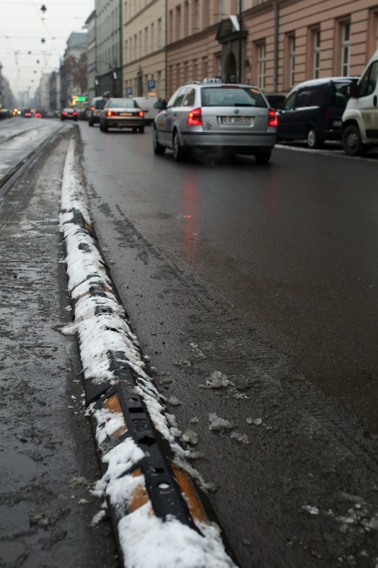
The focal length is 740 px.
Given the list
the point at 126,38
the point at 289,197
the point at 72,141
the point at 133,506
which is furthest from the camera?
the point at 126,38

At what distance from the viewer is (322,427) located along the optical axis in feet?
8.71

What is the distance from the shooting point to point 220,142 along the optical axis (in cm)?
1423

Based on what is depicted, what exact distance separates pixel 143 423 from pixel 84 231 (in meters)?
3.89

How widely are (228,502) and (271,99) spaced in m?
26.6

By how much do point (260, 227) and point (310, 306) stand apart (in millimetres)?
2924

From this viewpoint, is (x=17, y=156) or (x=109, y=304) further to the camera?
(x=17, y=156)

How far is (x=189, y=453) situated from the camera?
7.98 feet

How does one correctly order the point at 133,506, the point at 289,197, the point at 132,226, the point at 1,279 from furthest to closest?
the point at 289,197 → the point at 132,226 → the point at 1,279 → the point at 133,506

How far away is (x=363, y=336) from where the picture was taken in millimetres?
3751

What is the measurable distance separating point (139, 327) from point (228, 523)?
1896mm

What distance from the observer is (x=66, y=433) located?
258cm

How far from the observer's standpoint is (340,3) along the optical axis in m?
25.7

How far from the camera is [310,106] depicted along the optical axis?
20.3 m

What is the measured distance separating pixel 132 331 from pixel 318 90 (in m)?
17.1

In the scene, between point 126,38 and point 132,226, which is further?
point 126,38

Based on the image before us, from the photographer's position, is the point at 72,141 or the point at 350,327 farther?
the point at 72,141

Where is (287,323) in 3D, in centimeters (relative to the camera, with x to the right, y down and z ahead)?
(52, 21, 396)

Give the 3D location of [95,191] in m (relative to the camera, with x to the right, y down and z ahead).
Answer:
(-1.28, -1.27, 10.11)

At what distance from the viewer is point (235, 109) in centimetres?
1432

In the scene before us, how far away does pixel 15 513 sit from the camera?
6.74ft

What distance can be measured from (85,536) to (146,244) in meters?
4.43

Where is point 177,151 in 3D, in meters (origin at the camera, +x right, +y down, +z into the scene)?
(-0.24, -2.72, 15.21)
